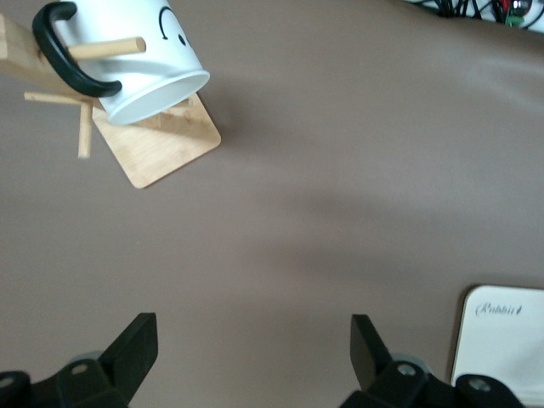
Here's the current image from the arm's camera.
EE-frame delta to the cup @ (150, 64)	left: 7.8 cm; up: 15.7 cm; forward: 8.2 cm
